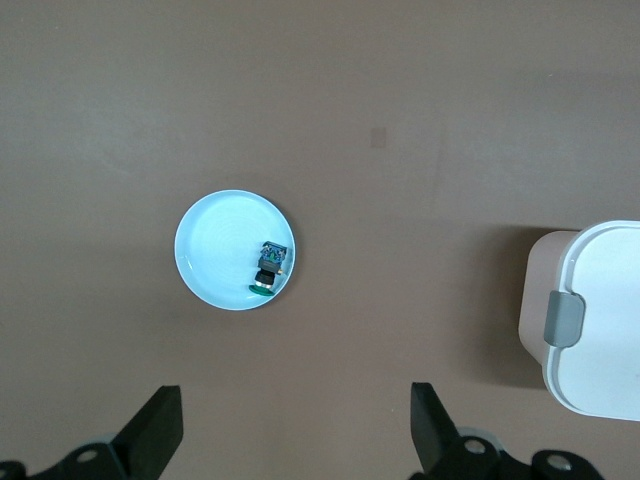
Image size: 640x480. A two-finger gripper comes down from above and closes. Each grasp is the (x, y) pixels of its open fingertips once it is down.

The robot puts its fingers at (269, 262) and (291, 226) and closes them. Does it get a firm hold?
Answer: No

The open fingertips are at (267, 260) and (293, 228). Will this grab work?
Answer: No

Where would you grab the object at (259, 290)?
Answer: [[248, 273], [267, 307]]

